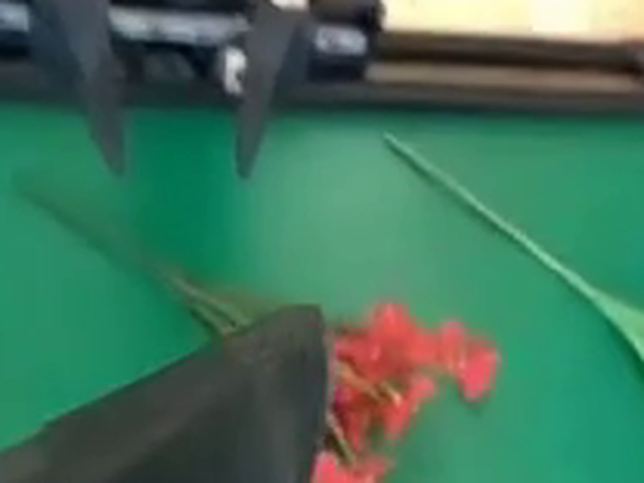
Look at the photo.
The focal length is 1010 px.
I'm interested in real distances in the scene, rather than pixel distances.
the spot at pixel <586, 444> ↔ the spot at pixel <376, 4> distance: 25.7 cm
depth separation the spot at pixel <391, 342> to the spot at pixel <549, 106>: 18.0 cm
the spot at pixel <292, 26>/the spot at pixel <586, 444> closer to camera: The spot at pixel <292, 26>
line length the spot at pixel <391, 342> to the spot at pixel <549, 106>: 26.1 cm
